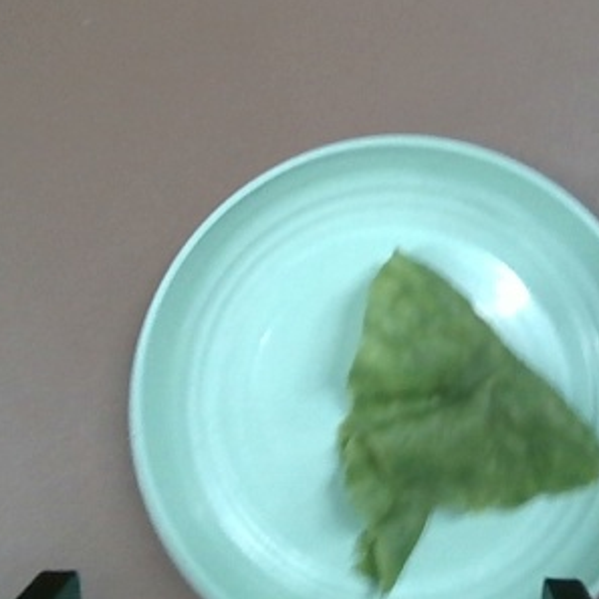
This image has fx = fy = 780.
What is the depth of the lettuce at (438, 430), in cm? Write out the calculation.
Physical size ≈ 9.2 cm
Edge pixels: (367, 301), (482, 511)
Size in pixels = sqrt((482 - 367)^2 + (511 - 301)^2) = 239 px
Distance = focal length * physical size / size in pixels = 780 * 9.2 / 239 = 30.0 cm
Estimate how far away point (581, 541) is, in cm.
29.5
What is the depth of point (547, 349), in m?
0.31
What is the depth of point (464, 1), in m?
0.33
